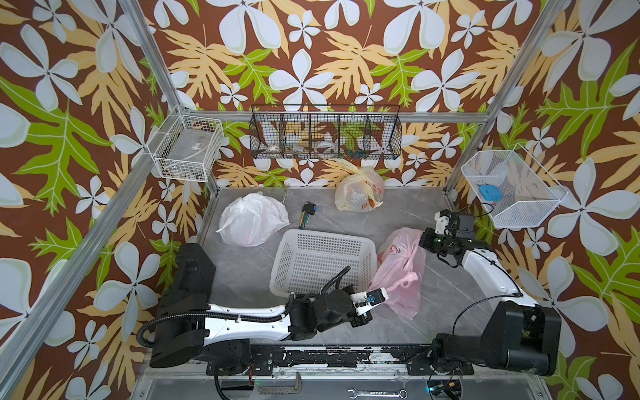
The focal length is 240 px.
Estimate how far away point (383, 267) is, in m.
0.772
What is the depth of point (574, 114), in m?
0.638
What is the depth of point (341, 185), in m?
1.080
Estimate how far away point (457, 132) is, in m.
1.028
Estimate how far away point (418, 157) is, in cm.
112.9
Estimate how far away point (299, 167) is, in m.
1.174
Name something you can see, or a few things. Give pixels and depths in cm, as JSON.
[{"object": "blue object in basket", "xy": [490, 192], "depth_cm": 84.7}, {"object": "white plastic bag", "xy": [264, 217], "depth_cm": 96.6}, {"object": "yellow orange-print plastic bag", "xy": [362, 191], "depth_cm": 106.8}, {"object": "black base rail", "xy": [414, 360], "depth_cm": 74.1}, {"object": "small black connector with wires", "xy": [308, 209], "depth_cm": 112.4}, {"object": "aluminium frame post", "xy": [475, 147], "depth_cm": 104.8}]
